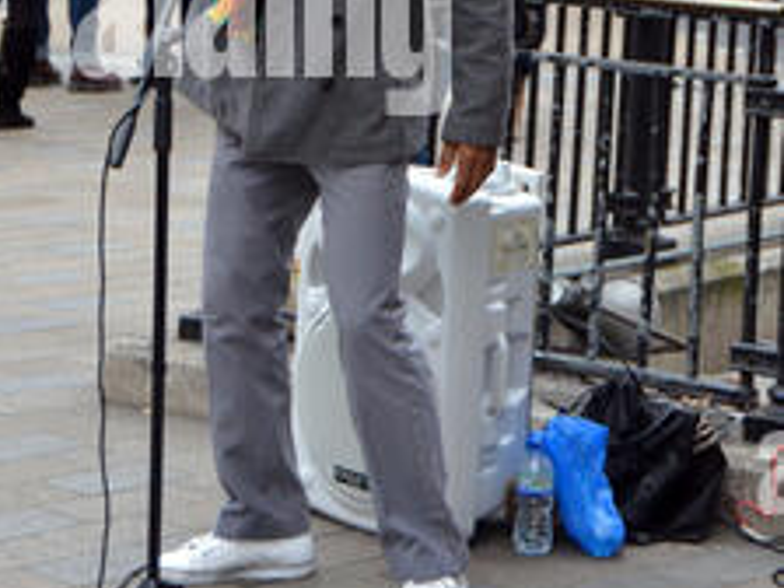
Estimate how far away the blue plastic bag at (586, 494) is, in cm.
558.6
